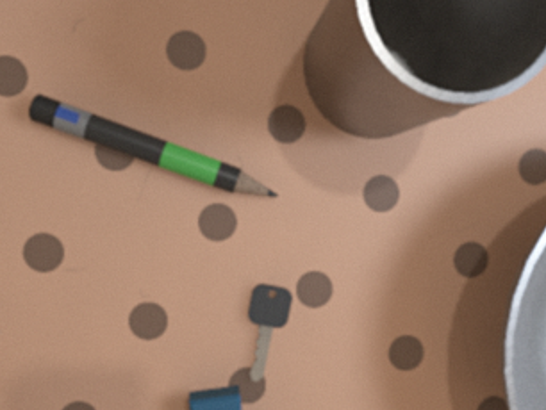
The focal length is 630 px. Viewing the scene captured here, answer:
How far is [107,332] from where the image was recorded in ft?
0.968

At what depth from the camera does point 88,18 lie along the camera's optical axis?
0.294 m

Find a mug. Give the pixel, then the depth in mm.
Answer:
(438,15), 289 mm

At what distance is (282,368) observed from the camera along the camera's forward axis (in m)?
0.303

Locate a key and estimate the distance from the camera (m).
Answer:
(266, 319), 0.299 m

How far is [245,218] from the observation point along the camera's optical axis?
0.301m

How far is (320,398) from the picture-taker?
0.305m

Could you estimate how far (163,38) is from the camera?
0.297 metres

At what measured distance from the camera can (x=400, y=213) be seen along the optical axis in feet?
1.011

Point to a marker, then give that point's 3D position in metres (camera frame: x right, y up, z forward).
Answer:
(143, 147), at (-0.057, 0.025, 0.284)

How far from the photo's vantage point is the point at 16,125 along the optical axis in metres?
0.291
